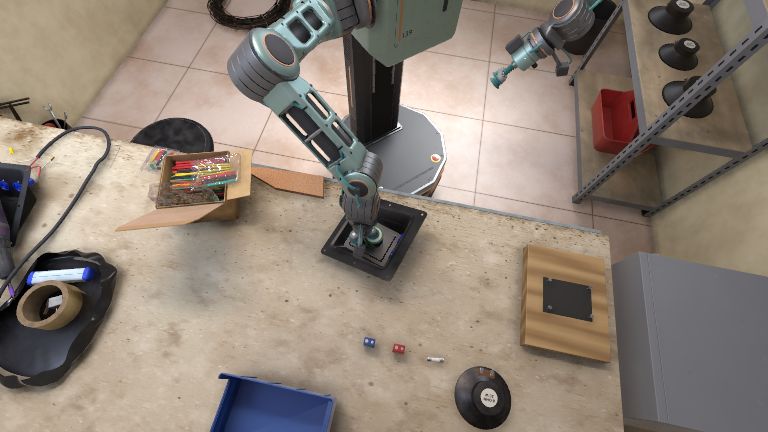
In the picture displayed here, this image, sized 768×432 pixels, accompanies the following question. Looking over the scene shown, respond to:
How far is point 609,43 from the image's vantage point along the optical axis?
2.408 m

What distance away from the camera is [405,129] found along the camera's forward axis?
5.640 feet

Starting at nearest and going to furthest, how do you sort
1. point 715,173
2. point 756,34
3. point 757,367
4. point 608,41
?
1. point 757,367
2. point 756,34
3. point 715,173
4. point 608,41

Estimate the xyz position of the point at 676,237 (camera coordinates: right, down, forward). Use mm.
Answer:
(1362, 100, 1637)

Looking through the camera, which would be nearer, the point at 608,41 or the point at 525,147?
the point at 525,147

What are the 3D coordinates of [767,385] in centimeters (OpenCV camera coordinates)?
(91.5, 40.4, 83.9)

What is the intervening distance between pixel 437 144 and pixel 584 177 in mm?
802

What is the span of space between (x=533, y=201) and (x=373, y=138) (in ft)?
2.990

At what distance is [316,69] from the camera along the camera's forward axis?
2.221m

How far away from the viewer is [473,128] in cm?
205.7

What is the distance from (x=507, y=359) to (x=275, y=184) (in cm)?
77.0

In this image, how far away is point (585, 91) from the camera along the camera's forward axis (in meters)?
2.074

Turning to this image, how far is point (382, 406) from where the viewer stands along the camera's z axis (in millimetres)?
796

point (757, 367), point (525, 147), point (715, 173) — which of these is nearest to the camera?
point (757, 367)

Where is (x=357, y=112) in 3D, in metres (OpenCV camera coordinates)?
(-0.111, -0.432, 1.467)

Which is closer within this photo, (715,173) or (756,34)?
(756,34)

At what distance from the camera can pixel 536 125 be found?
6.826ft

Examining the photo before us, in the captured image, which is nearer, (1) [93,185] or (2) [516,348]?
(2) [516,348]

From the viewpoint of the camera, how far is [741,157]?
1355 mm

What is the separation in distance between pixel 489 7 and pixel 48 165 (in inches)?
105.16

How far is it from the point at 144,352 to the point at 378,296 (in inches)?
22.33

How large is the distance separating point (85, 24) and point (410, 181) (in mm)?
1994

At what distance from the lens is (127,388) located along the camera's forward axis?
0.796m
